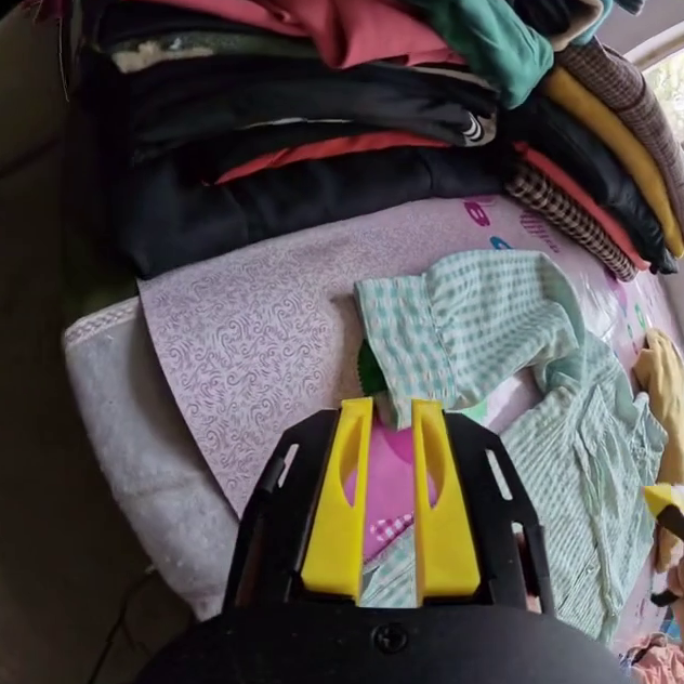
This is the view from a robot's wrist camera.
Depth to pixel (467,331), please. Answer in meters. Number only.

0.340

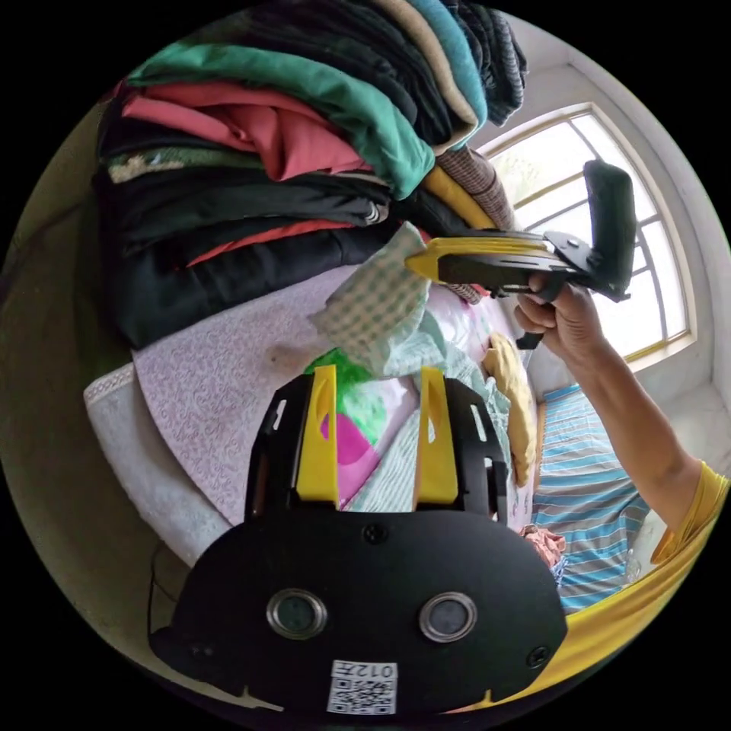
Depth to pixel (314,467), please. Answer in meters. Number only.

0.070

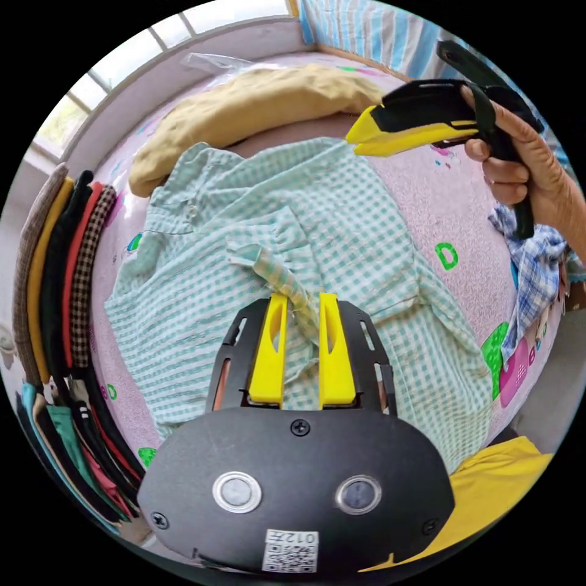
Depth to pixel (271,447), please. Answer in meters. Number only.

0.040

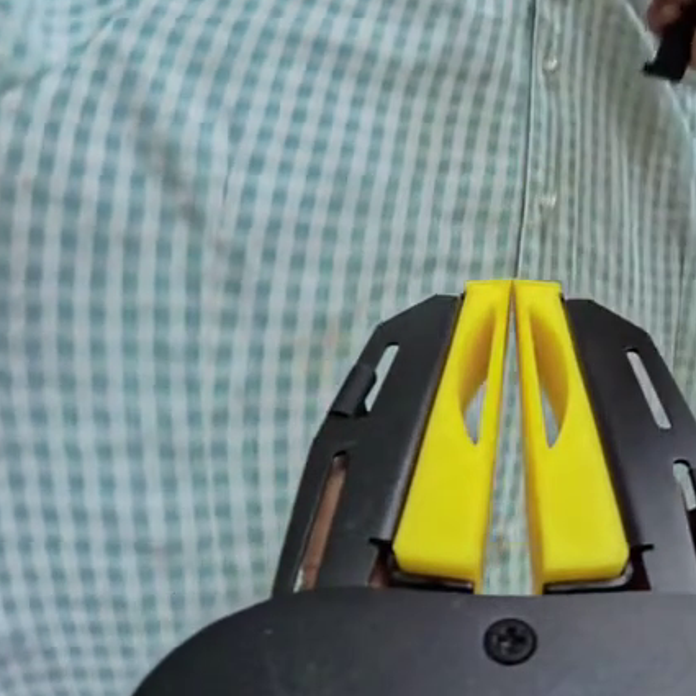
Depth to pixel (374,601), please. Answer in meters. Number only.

0.057

